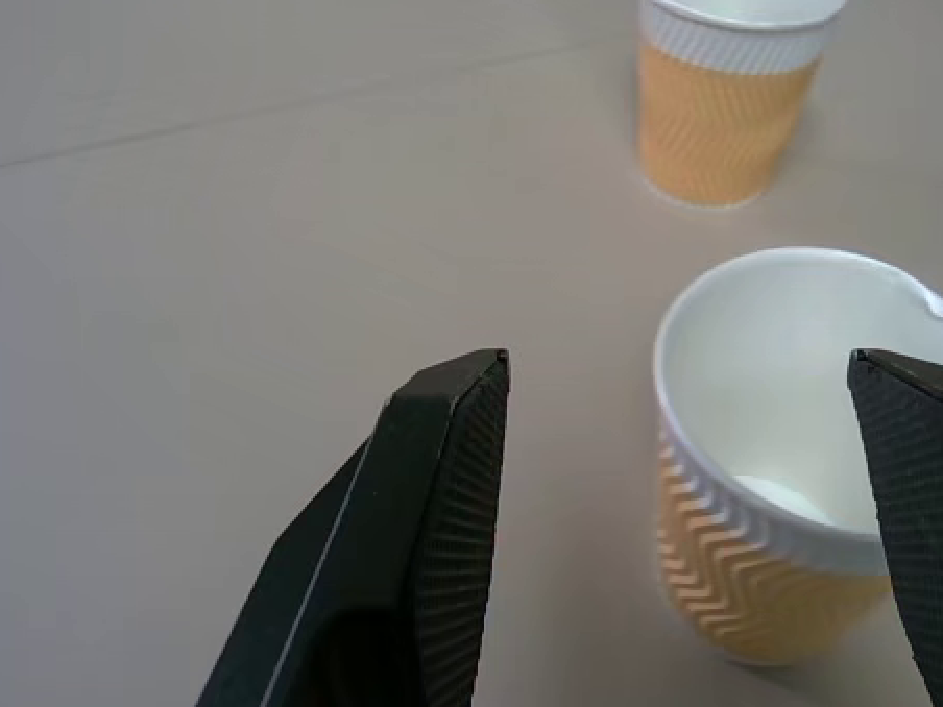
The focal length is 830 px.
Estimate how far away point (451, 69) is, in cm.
40.6
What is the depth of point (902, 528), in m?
0.088
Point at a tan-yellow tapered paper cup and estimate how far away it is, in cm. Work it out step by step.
Pixel: (731, 111)
Edge pixels: (639, 68), (816, 68)
Size in the image = 816 − 639 = 177 px
Real size ≈ 6.3 cm
Distance from the camera = focal length × real size / size in the image = 830 × 6.3 / 177 = 29.5 cm
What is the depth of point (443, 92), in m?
0.391
